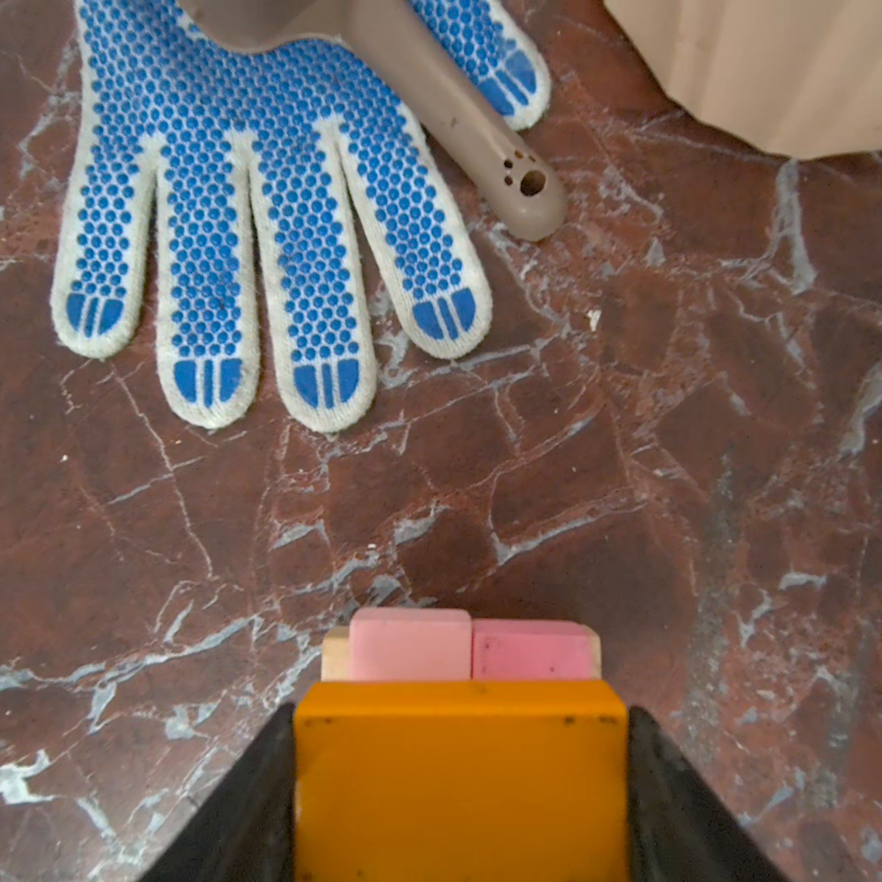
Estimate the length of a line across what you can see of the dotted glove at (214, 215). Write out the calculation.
Actual size ≈ 12.1 cm
Edge pixels: (66, 202), (468, 238)
Size in pixels = √((468 - 66)² + (238 - 202)²) = 404 px
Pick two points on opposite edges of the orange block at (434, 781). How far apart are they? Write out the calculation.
Actual size ≈ 5.6 cm
Edge pixels: (297, 782), (626, 781)
Size in pixels = √((626 - 297)² + (782 - 781)²) = 329 px
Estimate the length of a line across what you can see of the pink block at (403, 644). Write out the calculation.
Actual size ≈ 2.9 cm
Edge pixels: (350, 644), (471, 644)
Size in pixels = 471 - 350 = 121 px
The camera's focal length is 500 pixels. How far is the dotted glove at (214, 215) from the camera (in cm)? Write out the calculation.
Depth = focal length × actual size / size in pixels = 500 × 12.1 / 404 = 15.0 cm
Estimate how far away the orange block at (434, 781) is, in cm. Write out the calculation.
Depth = focal length × actual size / size in pixels = 500 × 5.6 / 329 = 8.5 cm
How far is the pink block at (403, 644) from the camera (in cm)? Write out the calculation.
Depth = focal length × actual size / size in pixels = 500 × 2.9 / 121 = 12.0 cm
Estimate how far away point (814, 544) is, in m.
0.155
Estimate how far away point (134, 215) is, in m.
0.150
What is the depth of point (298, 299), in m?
0.150
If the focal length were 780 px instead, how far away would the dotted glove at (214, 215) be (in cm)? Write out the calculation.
Depth = focal length × actual size / size in pixels = 780 × 12.1 / 404 = 23.4 cm
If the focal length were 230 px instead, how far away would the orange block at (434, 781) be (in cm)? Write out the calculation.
Depth = focal length × actual size / size in pixels = 230 × 5.6 / 329 = 3.9 cm
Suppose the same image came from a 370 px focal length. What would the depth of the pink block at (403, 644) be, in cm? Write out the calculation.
Depth = focal length × actual size / size in pixels = 370 × 2.9 / 121 = 8.9 cm
